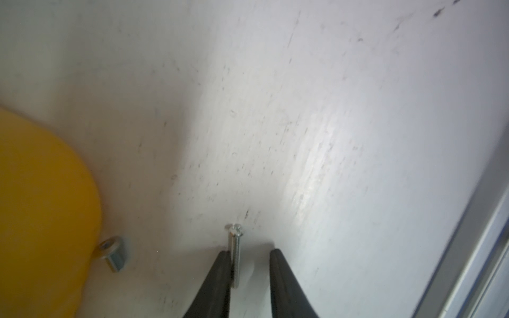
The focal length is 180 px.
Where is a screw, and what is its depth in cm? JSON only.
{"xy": [236, 230], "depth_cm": 9.2}
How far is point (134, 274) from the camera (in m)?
0.094
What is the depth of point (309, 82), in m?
0.085
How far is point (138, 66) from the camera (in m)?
0.081
